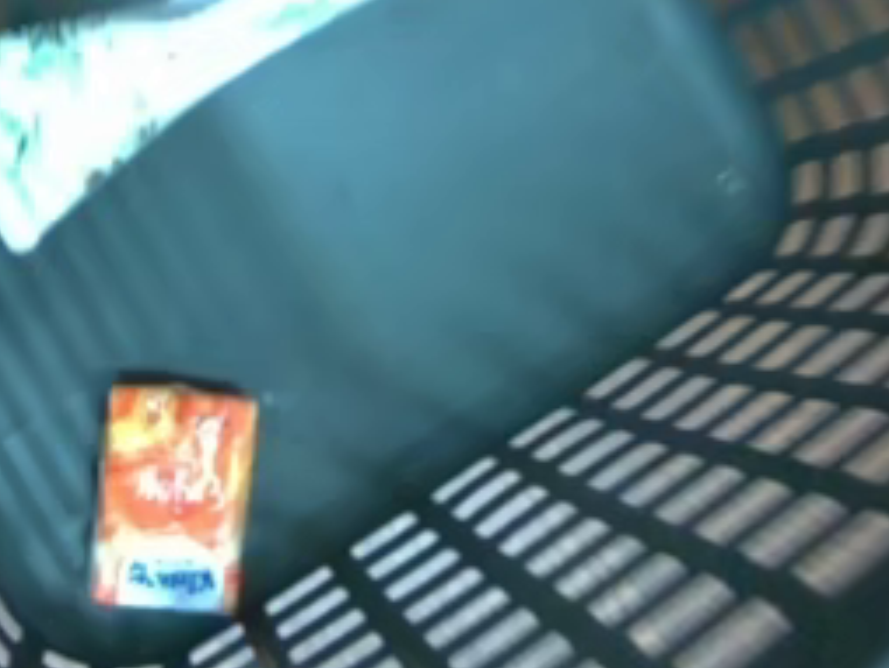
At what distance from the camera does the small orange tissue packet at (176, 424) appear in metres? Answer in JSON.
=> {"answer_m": 0.397}
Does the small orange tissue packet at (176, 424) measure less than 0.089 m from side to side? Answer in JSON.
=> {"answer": true}
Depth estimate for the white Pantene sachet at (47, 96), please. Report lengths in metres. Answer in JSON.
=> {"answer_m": 0.391}
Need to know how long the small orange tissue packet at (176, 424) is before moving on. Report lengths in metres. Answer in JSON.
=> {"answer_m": 0.076}
